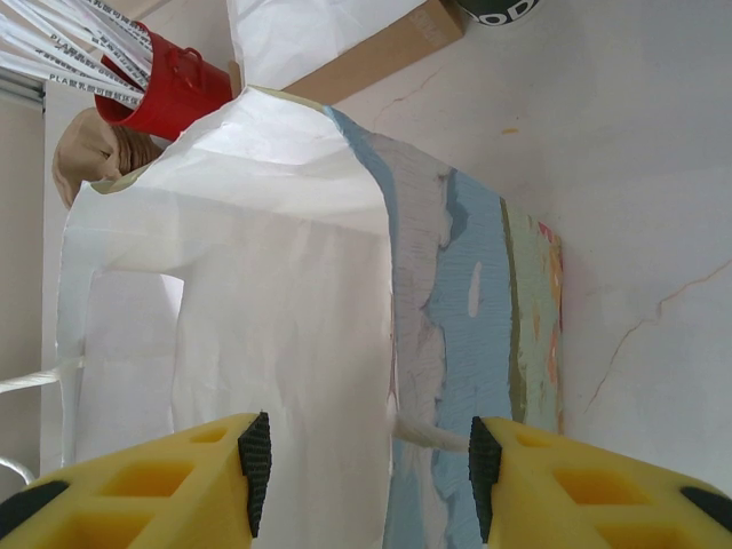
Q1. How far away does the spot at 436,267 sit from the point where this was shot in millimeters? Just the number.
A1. 146

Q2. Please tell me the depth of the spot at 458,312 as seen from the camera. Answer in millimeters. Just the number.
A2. 159

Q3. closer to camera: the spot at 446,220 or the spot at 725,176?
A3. spot at 446,220

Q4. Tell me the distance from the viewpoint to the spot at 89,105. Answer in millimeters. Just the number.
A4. 672

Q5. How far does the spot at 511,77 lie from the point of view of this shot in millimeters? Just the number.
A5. 339

